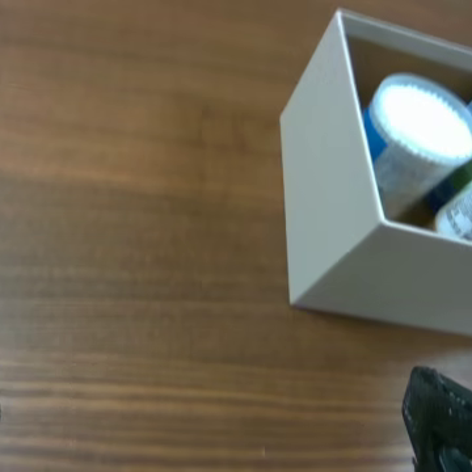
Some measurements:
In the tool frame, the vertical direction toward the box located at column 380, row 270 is down.
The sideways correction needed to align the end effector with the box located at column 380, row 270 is 9.8 centimeters right.
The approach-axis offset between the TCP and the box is 13.1 centimeters.
